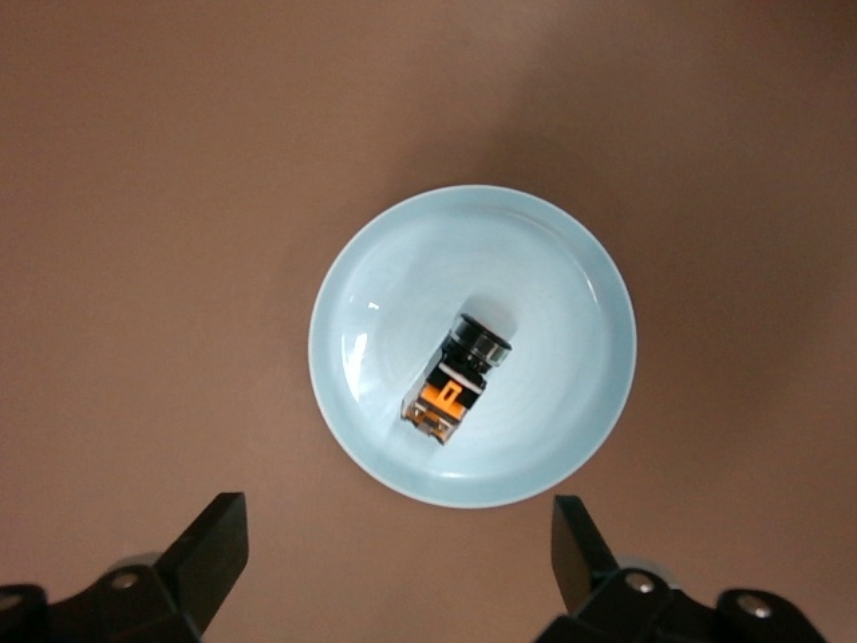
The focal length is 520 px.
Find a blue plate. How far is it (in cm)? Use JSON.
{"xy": [563, 255], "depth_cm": 29.4}
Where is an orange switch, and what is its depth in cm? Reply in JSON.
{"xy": [457, 378], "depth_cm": 27.4}
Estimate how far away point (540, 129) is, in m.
0.293
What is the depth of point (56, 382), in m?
0.312
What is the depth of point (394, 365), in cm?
30.7
